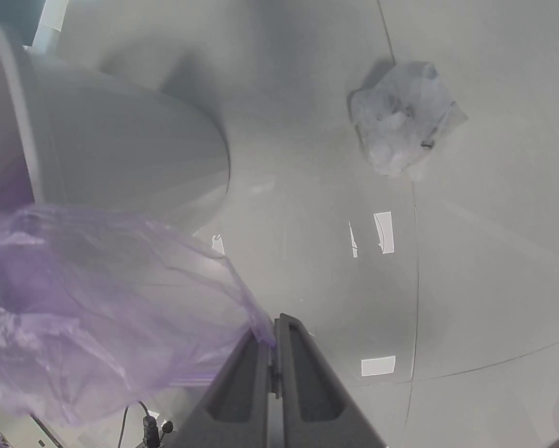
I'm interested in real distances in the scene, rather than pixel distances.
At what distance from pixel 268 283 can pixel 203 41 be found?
0.32 metres

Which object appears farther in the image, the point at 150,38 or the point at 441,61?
the point at 150,38

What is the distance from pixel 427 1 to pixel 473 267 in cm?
31.7

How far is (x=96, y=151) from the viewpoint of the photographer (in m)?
0.11

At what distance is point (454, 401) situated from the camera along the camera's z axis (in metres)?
0.34

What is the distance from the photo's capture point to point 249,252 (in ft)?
1.07

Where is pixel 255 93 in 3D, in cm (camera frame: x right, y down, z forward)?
(-2.8, -14.8, 26.4)

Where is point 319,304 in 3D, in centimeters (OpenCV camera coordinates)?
(5.2, 10.7, 32.7)

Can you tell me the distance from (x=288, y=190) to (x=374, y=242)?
4.65 inches

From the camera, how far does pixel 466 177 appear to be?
0.24 meters

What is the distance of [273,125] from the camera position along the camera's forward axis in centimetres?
27.1

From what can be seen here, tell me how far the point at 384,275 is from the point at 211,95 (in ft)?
1.00

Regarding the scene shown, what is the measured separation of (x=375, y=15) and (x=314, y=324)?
38.7 centimetres

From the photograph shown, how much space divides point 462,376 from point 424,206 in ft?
0.99

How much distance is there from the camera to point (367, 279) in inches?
11.90

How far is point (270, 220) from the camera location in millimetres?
307

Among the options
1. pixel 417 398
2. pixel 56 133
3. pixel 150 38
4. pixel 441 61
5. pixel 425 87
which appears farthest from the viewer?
pixel 417 398

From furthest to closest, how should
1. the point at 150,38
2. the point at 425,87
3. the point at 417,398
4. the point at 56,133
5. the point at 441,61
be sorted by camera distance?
1. the point at 417,398
2. the point at 150,38
3. the point at 441,61
4. the point at 425,87
5. the point at 56,133

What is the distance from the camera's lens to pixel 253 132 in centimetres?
27.9

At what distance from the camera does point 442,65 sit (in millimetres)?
208

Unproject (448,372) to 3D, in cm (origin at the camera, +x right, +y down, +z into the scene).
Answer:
(26.0, 23.6, 32.1)

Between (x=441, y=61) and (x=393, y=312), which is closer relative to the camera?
(x=441, y=61)
